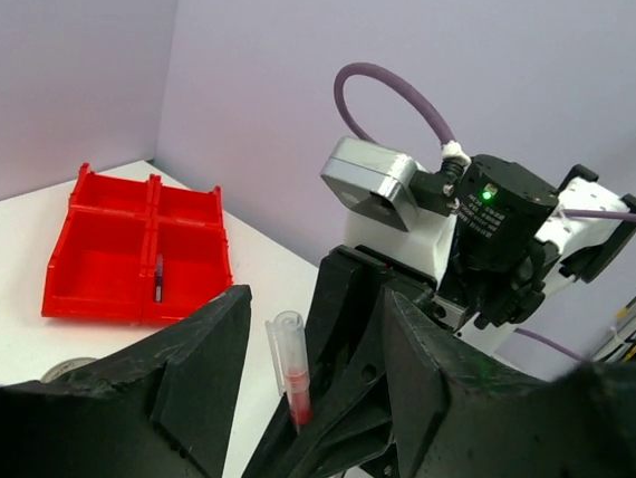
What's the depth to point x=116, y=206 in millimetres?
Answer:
834 millimeters
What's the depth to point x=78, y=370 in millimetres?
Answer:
78 millimeters
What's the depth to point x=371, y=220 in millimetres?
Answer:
233 millimeters
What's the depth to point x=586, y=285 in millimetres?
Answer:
726 millimeters
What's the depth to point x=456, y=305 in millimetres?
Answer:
211 millimeters
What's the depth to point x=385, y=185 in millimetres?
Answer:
190 millimeters
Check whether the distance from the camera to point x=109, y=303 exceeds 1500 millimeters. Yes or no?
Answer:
no
